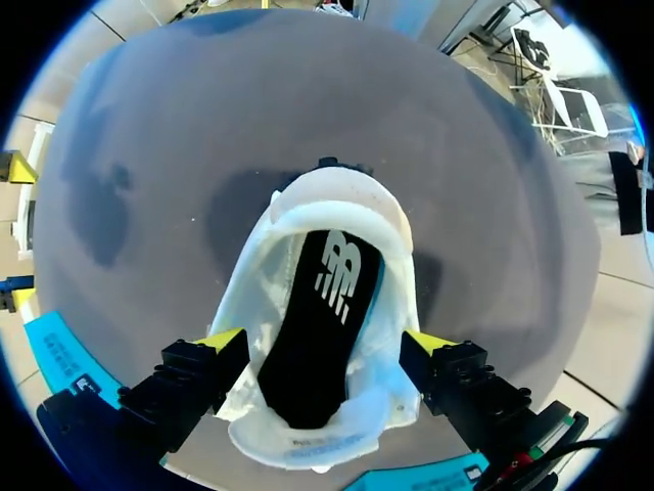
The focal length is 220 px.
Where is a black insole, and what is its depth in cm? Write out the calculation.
Position in the image: (332, 335)
Endpoints: (284, 318), (354, 342)
Span in pixels = √((354 − 284)² + (342 − 318)²) = 74 px
Physical span ≈ 5.2 cm
Depth = focal length × physical span / span in pixels = 220 × 5.2 / 74 = 15.5 cm
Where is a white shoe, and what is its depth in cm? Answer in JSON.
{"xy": [321, 291], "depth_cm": 14.3}
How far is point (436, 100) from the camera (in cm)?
17.1
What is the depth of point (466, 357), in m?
0.062
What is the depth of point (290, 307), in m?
0.145
